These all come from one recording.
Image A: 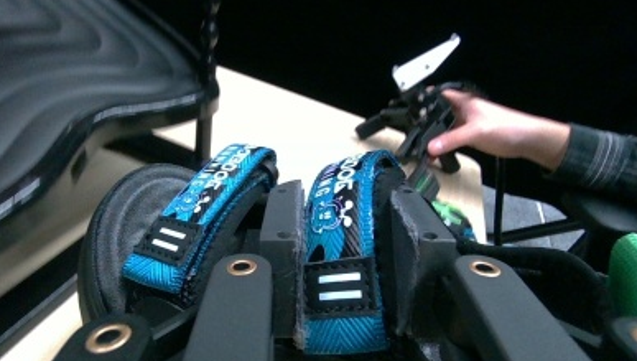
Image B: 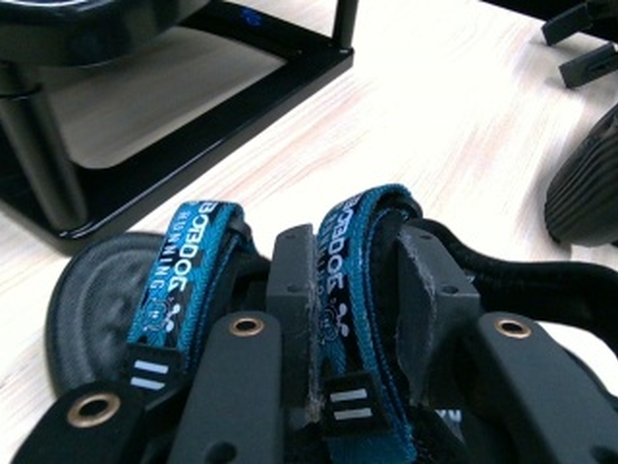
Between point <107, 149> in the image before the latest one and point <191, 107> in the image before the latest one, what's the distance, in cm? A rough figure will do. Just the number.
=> 16
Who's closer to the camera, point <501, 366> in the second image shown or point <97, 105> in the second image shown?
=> point <501, 366> in the second image shown
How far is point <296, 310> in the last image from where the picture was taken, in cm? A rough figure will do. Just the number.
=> 8
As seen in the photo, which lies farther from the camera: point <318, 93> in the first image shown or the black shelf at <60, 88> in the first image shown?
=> point <318, 93> in the first image shown
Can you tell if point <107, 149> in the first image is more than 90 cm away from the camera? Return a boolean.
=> false
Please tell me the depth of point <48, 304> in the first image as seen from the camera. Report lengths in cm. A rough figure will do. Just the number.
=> 23
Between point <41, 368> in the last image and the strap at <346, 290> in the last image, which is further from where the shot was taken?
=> point <41, 368> in the last image
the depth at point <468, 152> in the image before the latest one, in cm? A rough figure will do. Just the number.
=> 145
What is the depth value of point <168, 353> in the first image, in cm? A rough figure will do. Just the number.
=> 6
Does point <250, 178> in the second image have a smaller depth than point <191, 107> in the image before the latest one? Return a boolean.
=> true
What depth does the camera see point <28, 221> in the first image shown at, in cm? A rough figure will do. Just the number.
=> 18
